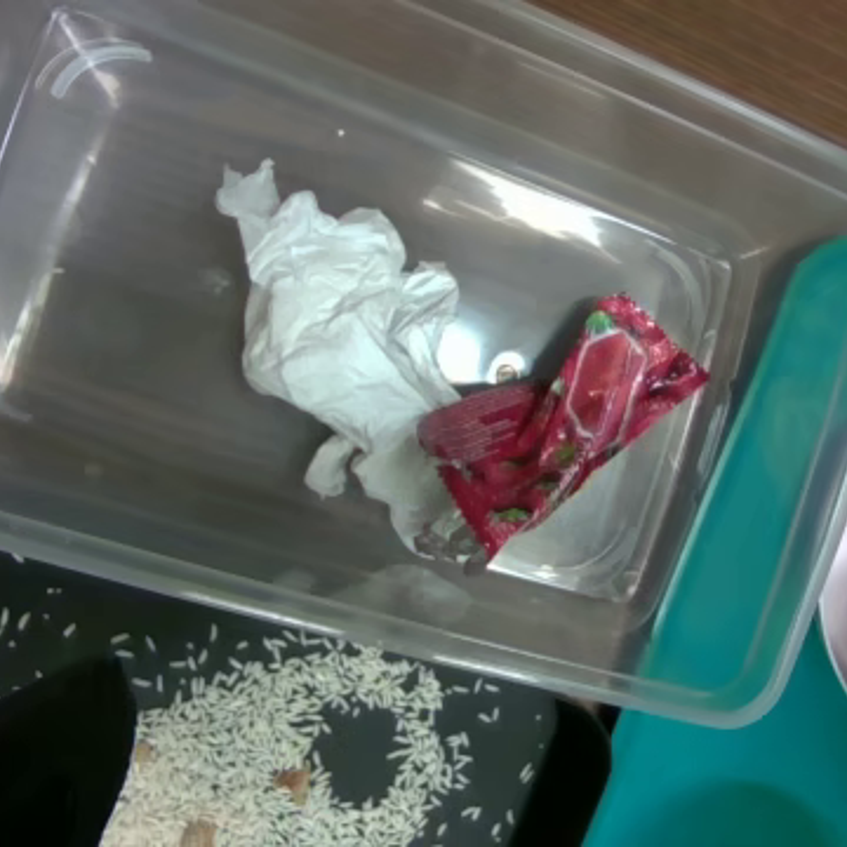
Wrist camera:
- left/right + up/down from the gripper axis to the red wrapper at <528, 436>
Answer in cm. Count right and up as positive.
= [1.1, -6.1]
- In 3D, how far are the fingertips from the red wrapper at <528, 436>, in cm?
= 20.1
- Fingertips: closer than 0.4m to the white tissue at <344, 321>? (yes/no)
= Yes.
